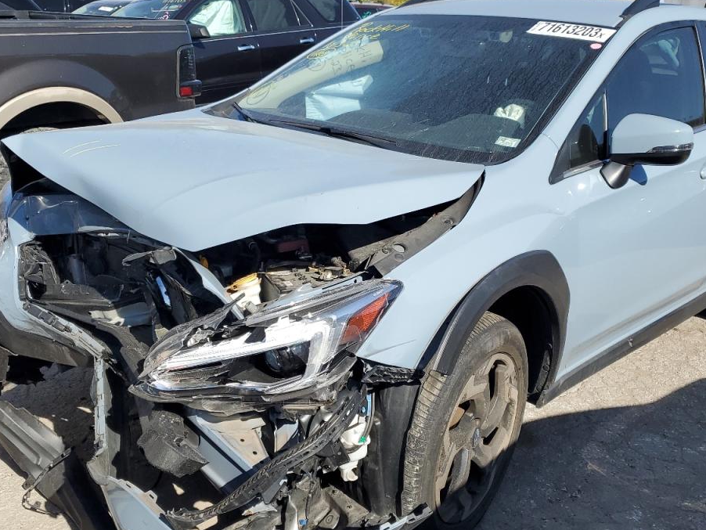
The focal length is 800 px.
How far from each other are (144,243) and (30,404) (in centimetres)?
160

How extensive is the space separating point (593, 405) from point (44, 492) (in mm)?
2622

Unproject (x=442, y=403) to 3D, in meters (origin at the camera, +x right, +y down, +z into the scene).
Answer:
(0.28, 0.43, 2.50)

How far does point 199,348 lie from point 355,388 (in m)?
0.45

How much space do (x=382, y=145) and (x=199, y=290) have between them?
42.8 inches

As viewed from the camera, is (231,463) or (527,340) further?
(527,340)

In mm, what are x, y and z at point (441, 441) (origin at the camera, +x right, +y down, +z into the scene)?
(284, 564, 2543)

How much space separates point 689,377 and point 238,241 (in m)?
2.86

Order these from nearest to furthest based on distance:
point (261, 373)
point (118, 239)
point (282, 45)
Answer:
point (261, 373), point (118, 239), point (282, 45)

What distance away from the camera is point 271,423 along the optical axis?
7.40 ft

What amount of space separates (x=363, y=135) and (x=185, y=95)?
3.30 metres

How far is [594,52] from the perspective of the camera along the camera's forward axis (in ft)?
10.6

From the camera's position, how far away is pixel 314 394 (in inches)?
84.6

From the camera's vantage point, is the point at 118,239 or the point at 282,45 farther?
the point at 282,45

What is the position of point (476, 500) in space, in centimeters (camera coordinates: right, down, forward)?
(46, 88, 297)

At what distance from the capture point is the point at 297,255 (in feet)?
8.83

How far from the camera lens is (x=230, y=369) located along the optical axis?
2.19 m

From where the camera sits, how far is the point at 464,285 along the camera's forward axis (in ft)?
8.27

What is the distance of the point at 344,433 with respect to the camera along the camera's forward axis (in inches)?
92.7

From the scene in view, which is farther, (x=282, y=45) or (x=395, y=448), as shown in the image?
(x=282, y=45)

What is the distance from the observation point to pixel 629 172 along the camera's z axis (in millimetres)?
3178

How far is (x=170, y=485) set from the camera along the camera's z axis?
10.00 feet

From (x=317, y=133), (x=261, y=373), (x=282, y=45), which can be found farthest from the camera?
(x=282, y=45)
